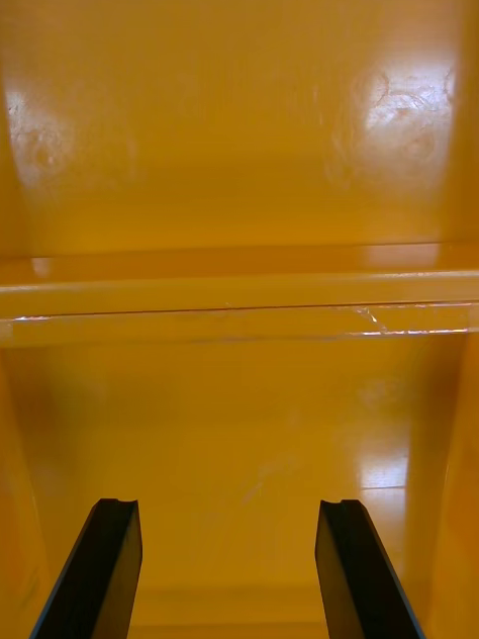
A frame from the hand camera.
In this image, which is closer: point (412, 379) or point (403, 297)? -> Point (403, 297).
Can you tell how far point (118, 245) is from the camera? -> About 237 mm.
Depth estimate for point (309, 421), please. -> About 275 mm.
